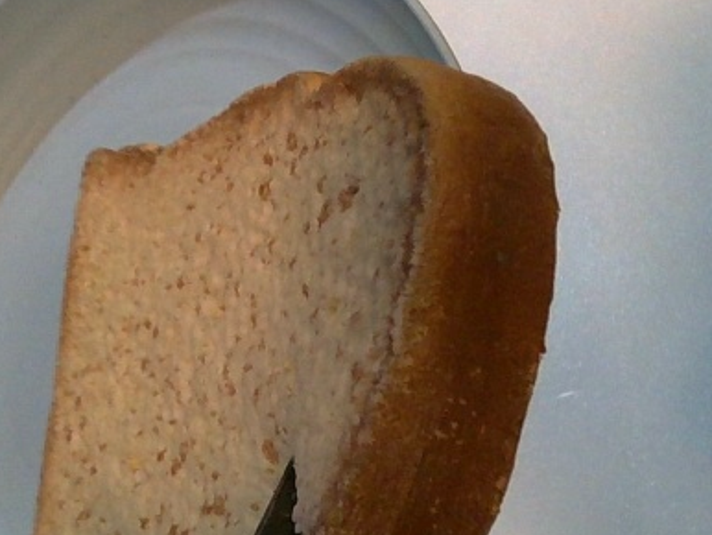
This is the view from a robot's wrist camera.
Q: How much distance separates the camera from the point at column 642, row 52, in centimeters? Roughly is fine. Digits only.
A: 44
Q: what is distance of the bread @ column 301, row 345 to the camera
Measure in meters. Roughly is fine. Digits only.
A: 0.10
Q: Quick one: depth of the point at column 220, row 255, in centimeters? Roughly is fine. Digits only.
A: 13
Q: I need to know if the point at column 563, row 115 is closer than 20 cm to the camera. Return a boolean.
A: False
